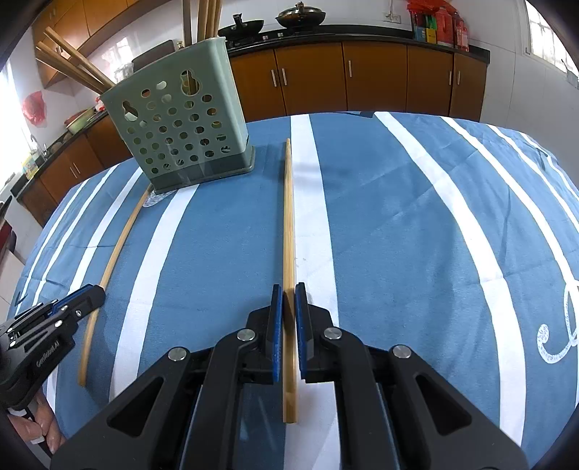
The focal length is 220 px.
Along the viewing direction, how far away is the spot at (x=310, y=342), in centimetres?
about 7.1 centimetres

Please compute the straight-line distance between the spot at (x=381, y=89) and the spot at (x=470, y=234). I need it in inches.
about 52.0 inches

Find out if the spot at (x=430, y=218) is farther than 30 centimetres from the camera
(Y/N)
N

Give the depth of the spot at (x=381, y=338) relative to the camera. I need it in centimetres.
about 10.2 centimetres

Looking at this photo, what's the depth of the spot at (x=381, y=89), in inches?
about 40.8 inches

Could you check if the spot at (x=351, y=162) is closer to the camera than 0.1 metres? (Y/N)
N

